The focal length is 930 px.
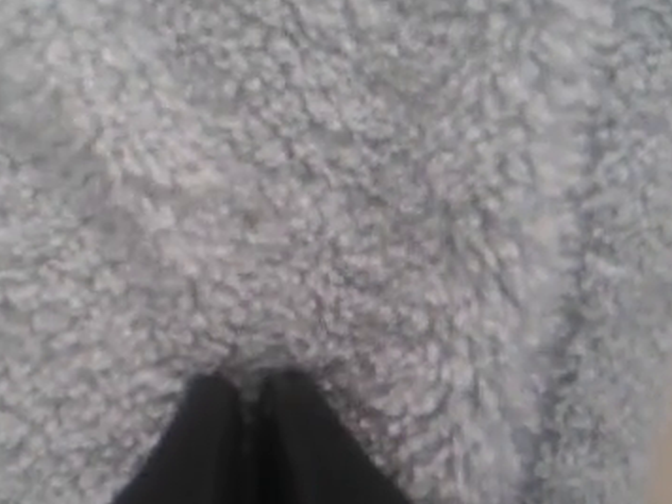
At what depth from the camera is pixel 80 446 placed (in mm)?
120

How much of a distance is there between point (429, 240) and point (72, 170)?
0.045 metres

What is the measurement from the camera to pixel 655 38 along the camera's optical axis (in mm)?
119

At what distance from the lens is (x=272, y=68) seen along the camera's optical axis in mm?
111

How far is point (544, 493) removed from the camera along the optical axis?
0.417 ft

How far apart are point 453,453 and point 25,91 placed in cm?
7.1

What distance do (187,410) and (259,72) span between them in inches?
1.61

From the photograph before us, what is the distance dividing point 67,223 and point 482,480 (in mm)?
64

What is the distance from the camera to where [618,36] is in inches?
4.70

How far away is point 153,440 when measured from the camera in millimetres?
121

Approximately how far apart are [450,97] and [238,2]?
2.8 centimetres

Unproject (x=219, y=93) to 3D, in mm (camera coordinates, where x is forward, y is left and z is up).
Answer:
(112, 14, 19)

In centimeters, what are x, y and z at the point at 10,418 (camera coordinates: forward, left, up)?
(11.9, 4.3, -2.2)

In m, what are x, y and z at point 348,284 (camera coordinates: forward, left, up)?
(0.119, -0.002, -0.004)

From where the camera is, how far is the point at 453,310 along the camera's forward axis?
4.73 inches

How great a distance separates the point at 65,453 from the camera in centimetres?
12.0

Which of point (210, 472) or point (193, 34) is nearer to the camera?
point (210, 472)

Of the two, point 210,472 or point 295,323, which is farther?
point 295,323

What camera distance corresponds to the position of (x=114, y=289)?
11.8 centimetres

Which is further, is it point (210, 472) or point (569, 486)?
point (569, 486)

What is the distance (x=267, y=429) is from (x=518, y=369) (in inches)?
1.38
